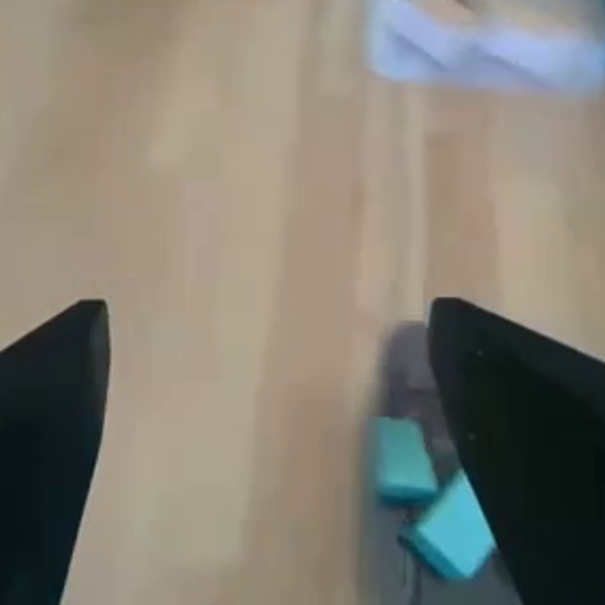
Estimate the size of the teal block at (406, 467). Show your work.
True size ≈ 4.2 cm
Opposite edges: (406, 417), (406, 505)
Size in the image = 505 − 417 = 88 px
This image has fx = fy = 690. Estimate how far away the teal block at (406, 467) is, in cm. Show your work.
Depth = focal length × true size / size in the image = 690 × 4.2 / 88 = 32.9 cm
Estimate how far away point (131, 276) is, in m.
0.43
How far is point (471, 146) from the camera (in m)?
0.47
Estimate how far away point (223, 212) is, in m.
0.45
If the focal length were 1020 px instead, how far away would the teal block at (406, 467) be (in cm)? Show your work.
Depth = focal length × true size / size in the image = 1020 × 4.2 / 88 = 48.7 cm
